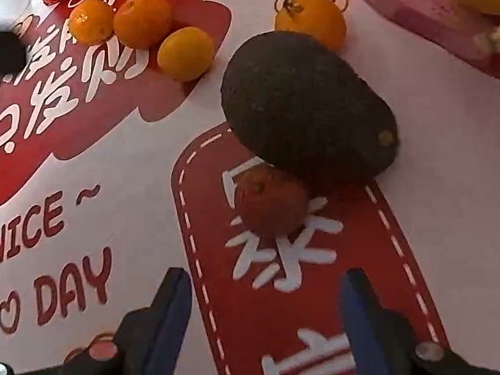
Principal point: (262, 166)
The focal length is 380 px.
(1) Hey, could you tell me where the dark avocado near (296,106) sits relative to the gripper camera? Give me x, y, z in centimetres, with the axes defined as x right, y down, z forward.
Solution: (1.2, -2.7, 14.3)
